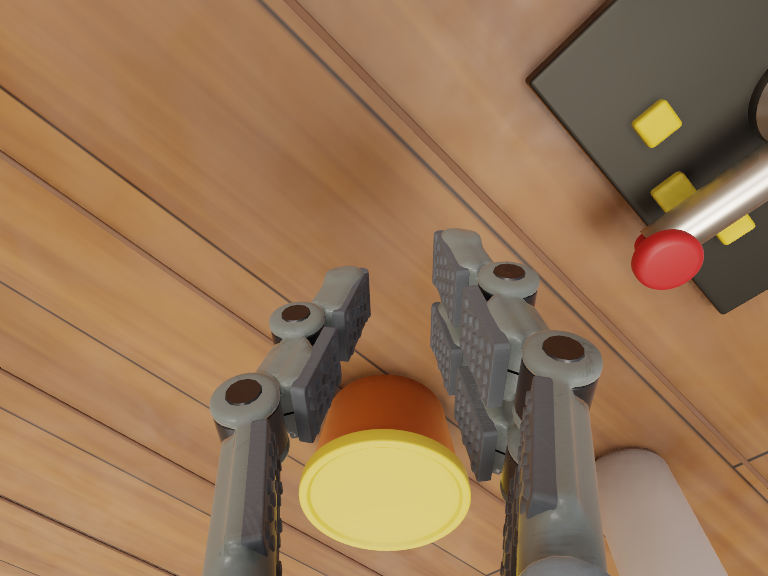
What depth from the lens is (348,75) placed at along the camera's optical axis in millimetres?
221

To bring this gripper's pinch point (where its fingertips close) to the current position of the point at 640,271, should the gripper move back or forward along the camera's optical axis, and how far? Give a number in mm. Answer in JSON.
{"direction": "forward", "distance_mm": 57}

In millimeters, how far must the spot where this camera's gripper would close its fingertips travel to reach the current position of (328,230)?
130

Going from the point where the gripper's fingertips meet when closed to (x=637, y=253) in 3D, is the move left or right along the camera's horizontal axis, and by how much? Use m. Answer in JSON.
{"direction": "right", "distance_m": 0.106}

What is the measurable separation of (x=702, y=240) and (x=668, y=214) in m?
0.018

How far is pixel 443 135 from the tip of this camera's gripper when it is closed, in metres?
0.122

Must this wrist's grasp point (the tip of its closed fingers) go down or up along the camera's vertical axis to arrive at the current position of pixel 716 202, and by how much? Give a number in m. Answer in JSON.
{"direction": "up", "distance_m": 0.041}

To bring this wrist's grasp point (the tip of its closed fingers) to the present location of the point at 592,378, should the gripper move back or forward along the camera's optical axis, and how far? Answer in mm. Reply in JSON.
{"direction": "back", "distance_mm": 61}

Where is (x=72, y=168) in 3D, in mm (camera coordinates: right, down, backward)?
(-170, -65, -252)

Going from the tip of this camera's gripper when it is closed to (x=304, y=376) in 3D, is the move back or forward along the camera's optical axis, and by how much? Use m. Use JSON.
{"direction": "back", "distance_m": 0.040}

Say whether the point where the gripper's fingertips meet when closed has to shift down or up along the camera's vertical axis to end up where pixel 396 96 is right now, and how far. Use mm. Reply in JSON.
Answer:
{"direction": "up", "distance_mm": 98}

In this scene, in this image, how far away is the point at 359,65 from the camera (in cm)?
21.7

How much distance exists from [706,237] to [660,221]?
0.062 feet

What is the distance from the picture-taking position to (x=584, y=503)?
67mm

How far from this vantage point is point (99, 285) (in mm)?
293

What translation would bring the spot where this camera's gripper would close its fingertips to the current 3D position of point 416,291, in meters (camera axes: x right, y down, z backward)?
(0.015, -0.003, -0.137)

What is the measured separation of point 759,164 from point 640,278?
0.204 ft

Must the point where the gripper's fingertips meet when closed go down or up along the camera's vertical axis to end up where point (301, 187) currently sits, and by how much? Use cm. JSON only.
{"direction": "up", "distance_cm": 6.0}

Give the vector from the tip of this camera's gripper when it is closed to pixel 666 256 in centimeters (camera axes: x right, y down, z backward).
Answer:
(11.5, -1.8, -5.2)

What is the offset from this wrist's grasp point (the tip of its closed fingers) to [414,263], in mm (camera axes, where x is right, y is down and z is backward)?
(13, -19, -127)
